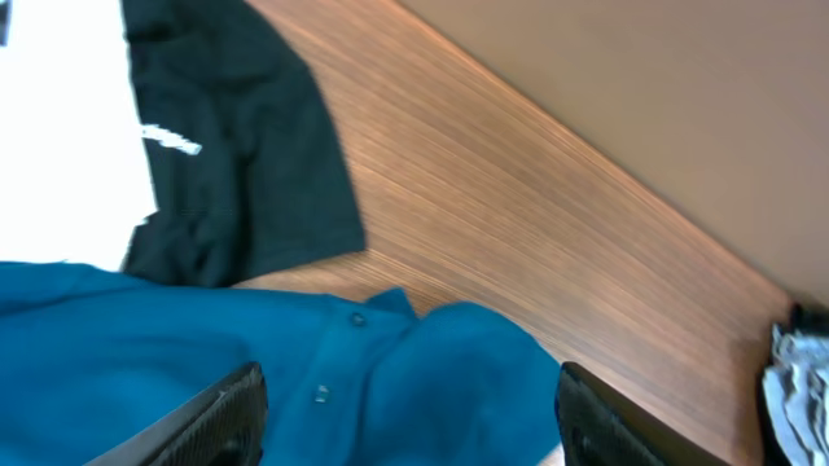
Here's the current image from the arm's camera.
From the viewpoint of the camera, is the deep-blue garment at x=438, y=381 to the right or left of the black garment at x=257, y=215?
right
Horizontally in the image, which side of the gripper is the white garment at x=75, y=185 on?
left
In this photo, would you say the black garment at x=257, y=215 is down or up from the deep-blue garment at x=438, y=381?
up
